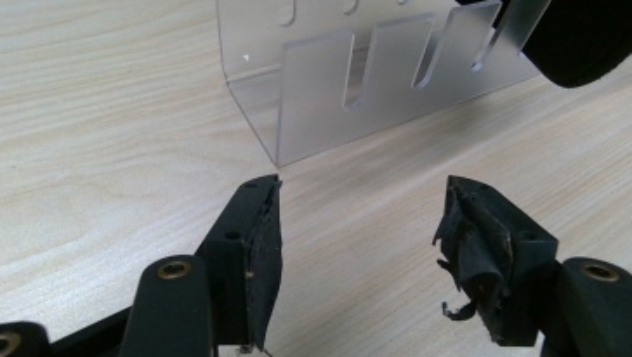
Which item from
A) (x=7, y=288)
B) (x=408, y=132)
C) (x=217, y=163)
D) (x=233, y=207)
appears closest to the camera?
(x=233, y=207)

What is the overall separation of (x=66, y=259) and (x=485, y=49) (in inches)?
8.27

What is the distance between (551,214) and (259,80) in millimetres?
171

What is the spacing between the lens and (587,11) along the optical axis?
0.163 metres

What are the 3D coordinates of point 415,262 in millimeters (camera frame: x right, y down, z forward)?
(44, 37, 162)

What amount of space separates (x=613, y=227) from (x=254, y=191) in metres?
0.194

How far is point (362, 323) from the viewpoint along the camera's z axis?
5.68 inches

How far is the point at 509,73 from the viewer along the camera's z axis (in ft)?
0.746

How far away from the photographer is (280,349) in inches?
5.35

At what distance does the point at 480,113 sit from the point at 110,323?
21.8 centimetres

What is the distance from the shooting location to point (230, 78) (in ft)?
0.683

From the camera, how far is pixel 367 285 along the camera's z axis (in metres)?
0.154

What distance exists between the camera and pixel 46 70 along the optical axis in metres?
0.202

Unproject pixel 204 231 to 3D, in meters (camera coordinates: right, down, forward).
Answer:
(-0.047, 0.022, 0.160)

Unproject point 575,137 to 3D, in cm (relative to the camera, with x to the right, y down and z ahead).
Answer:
(15.9, -2.5, 22.3)

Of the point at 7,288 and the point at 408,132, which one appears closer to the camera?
the point at 7,288

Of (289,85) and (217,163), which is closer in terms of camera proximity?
(289,85)

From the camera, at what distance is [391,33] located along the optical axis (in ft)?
0.486

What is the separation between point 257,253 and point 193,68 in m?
0.168

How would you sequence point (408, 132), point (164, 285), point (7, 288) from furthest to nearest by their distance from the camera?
point (408, 132), point (7, 288), point (164, 285)

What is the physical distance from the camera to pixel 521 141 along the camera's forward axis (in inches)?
8.48

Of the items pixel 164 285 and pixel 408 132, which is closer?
pixel 164 285

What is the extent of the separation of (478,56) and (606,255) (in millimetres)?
117
